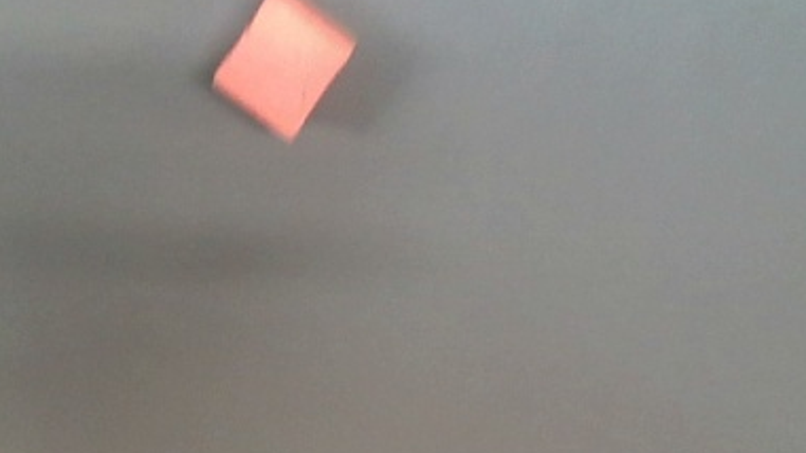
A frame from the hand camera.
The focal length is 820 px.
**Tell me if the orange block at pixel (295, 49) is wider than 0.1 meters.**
No.

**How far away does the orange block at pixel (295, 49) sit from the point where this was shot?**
0.474 meters.

